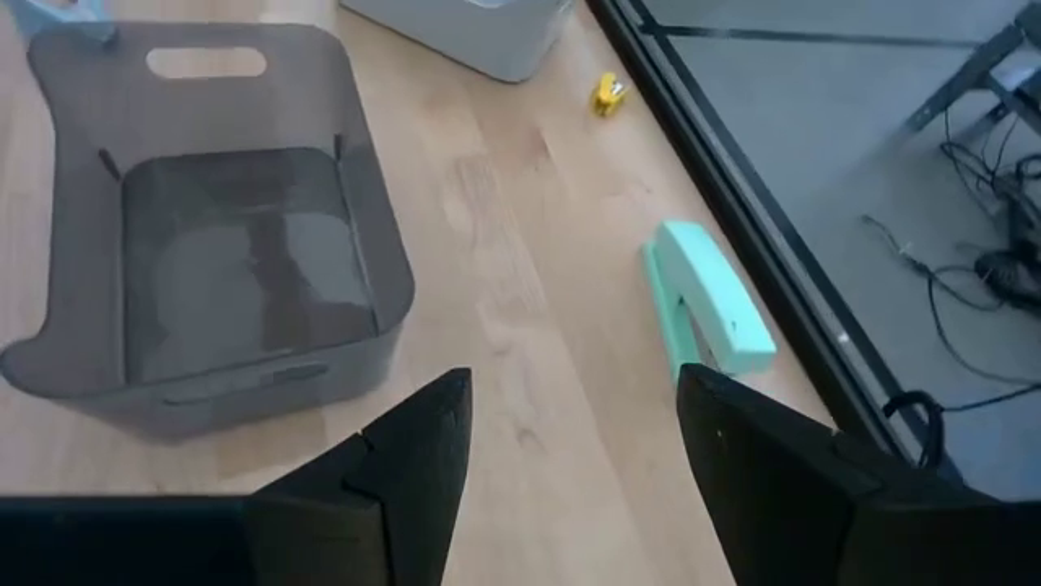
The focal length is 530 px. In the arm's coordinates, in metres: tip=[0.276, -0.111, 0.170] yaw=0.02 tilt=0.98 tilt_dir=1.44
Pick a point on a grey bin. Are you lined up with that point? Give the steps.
Grey bin: pixel (230, 298)
Going straight down, the gripper lands at: (463, 539)
Error right in the picture ≈ -0.136 m
Error up in the picture ≈ 0.112 m
Picture right, in the arm's axes = (cos(yaw), sin(yaw)) = (cos(0.02), sin(0.02)) = (1.000, 0.020)
Picture up, in the arm's axes = (-sin(yaw), cos(yaw)) = (-0.020, 1.000)
Move = error right * picture right + error up * picture up = -0.136 * (1.000, 0.020) + 0.112 * (-0.020, 1.000) = (-0.138, 0.109) m
New position = tip + move = (0.276, -0.111) + (-0.138, 0.109) = (0.138, -0.002) m
Distance to move = sqrt((-0.138)^2 + 0.109^2) = 0.176 m
Lined up (within 0.02 m)? 0.176 >= 0.02, so no
